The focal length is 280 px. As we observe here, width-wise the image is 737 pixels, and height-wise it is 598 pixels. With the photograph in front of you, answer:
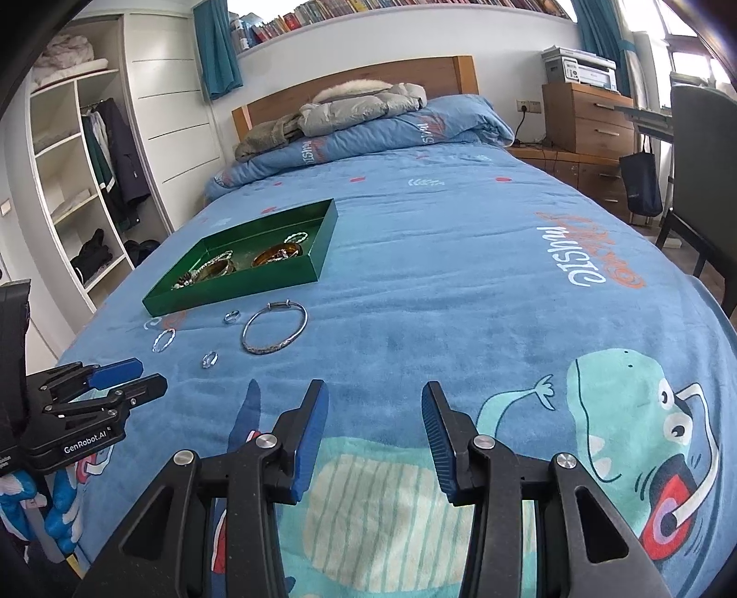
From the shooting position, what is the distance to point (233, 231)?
49.3cm

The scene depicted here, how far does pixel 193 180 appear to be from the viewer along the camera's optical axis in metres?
1.392

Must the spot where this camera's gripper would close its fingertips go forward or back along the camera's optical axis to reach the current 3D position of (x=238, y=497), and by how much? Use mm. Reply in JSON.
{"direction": "back", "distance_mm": 78}

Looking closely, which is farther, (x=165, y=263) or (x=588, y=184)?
(x=588, y=184)

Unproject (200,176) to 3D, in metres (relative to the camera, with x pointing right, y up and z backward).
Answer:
(-1.149, 0.907, -1.449)

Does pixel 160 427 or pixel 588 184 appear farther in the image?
pixel 588 184

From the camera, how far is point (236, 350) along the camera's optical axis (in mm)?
249

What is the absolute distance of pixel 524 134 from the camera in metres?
1.366

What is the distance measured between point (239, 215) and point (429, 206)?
55.2cm

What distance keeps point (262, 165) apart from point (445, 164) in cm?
93.6

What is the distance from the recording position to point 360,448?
0.157 m

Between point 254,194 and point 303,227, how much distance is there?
614 millimetres

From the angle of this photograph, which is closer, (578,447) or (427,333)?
(578,447)

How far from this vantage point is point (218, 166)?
1609 mm

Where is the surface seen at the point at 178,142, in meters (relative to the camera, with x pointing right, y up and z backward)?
(-1.222, 1.062, -1.198)

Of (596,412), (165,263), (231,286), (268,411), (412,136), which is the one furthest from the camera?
(412,136)

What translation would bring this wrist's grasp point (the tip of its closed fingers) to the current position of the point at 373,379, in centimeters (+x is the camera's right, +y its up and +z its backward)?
(-0.2, -1.0, -6.7)

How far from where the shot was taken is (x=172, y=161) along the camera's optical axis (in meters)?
1.192

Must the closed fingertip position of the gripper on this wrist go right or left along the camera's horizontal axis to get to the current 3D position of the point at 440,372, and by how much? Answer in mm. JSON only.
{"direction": "right", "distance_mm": 44}

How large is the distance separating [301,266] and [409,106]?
3.880ft

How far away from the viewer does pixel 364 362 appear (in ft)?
0.691

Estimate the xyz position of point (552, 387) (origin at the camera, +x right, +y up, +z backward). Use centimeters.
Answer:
(11.6, -4.8, -15.5)

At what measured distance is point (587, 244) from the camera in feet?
0.905

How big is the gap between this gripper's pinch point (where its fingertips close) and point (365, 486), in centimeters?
6.2

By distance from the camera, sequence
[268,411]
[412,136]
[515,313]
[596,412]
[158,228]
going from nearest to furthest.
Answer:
[596,412] → [268,411] → [515,313] → [412,136] → [158,228]

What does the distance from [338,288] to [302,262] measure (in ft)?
0.168

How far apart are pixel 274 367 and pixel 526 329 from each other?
0.205 meters
